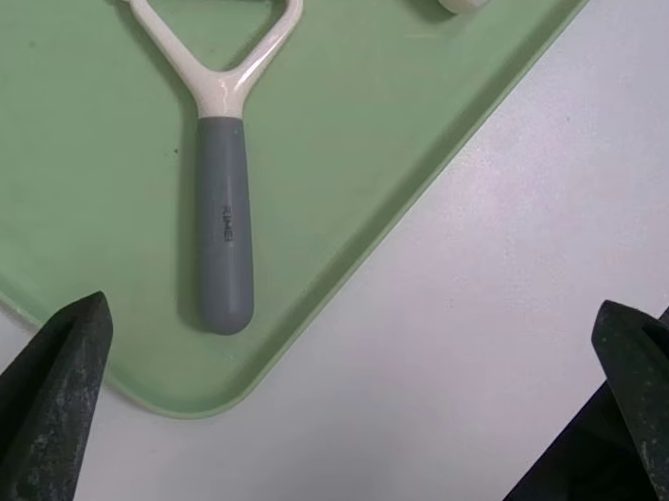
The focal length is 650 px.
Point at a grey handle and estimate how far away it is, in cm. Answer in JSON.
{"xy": [223, 237], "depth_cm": 25.4}
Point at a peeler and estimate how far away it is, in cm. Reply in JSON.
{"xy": [219, 88], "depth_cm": 25.0}
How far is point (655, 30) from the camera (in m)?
0.299
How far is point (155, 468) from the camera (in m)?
0.288
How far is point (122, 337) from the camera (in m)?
0.274
